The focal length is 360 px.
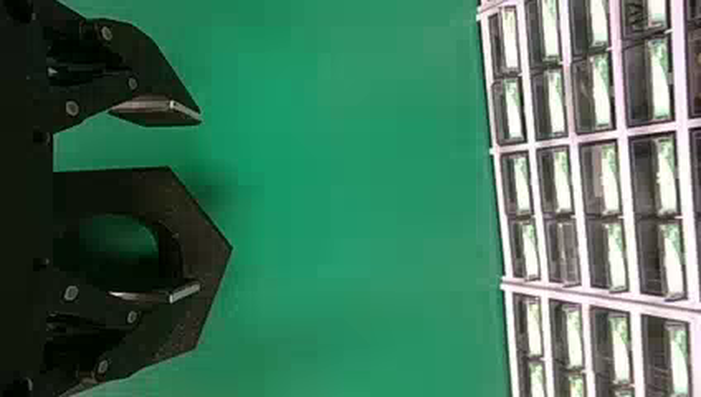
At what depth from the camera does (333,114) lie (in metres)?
0.30

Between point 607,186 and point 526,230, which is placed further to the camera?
point 526,230

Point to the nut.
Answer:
(199, 248)

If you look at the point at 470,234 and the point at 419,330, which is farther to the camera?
the point at 470,234

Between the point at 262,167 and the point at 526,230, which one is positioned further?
the point at 526,230

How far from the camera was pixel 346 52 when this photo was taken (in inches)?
12.37

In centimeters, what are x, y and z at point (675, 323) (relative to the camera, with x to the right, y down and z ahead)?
(29.2, 11.0, 31.9)

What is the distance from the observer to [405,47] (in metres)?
0.35

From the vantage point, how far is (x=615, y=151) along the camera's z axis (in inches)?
13.33

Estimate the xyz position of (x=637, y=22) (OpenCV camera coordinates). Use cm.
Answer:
(25.2, -15.9, 31.2)

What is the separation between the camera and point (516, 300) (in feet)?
1.42

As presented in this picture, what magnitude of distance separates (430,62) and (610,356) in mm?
351

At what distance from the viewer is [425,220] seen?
36.6 cm

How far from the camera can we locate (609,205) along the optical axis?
0.34m

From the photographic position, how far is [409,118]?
0.35 m

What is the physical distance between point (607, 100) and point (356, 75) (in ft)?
0.78

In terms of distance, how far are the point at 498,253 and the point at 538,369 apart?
5.53 inches

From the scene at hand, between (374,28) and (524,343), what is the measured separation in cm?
39.2
